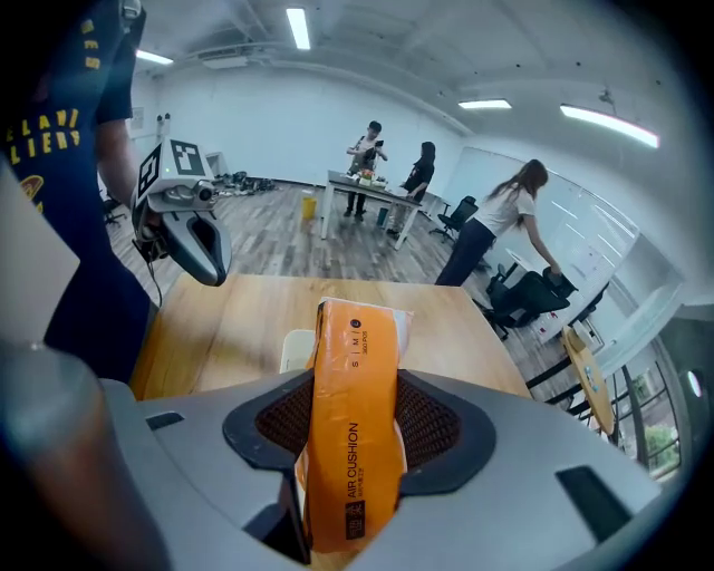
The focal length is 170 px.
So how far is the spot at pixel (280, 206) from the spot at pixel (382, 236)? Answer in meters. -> 1.66
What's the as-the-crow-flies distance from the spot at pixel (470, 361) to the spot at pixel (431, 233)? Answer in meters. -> 3.63
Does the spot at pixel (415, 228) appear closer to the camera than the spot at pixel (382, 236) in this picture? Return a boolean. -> false
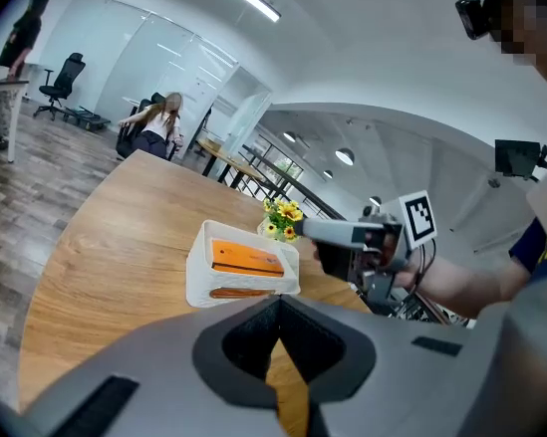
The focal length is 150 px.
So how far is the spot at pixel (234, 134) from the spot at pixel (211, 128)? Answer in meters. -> 0.97
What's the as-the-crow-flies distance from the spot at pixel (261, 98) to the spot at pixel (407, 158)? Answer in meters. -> 3.59
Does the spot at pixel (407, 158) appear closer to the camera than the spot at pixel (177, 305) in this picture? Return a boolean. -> false
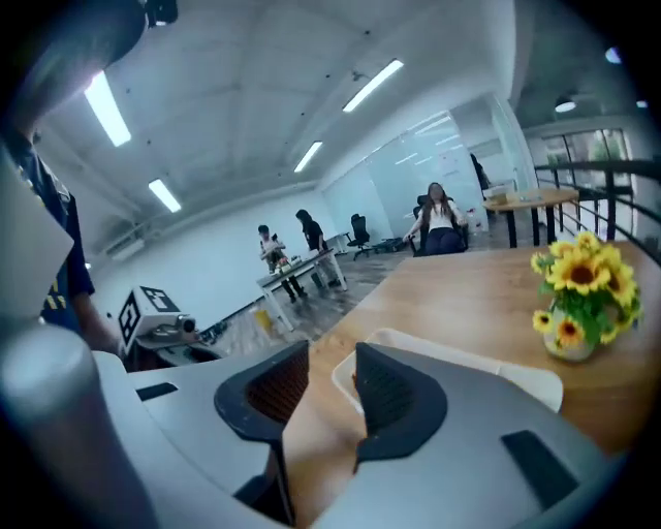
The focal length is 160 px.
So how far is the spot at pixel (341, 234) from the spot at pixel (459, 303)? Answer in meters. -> 4.79
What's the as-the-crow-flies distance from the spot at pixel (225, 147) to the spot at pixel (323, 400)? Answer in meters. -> 4.17
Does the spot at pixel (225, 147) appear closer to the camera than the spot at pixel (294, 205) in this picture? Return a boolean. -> true
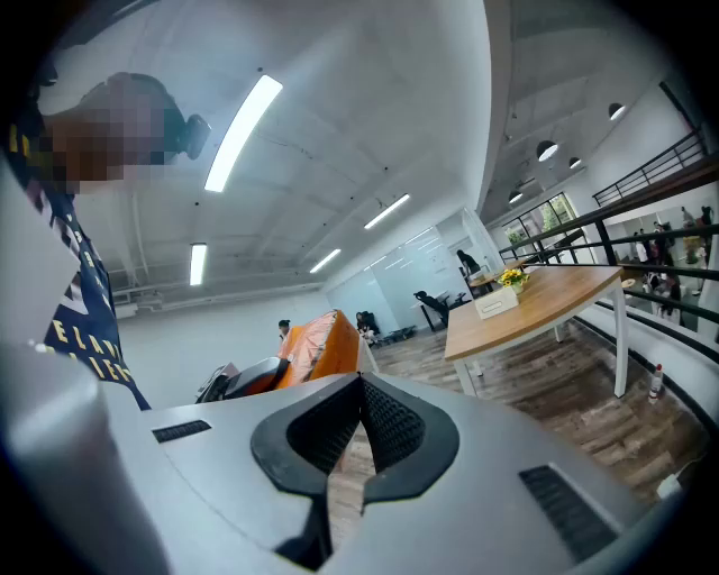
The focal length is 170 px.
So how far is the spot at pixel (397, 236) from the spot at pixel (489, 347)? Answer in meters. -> 4.23
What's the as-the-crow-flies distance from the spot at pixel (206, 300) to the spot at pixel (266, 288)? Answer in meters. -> 1.53
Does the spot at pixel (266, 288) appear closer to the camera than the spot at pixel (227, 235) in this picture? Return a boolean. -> false
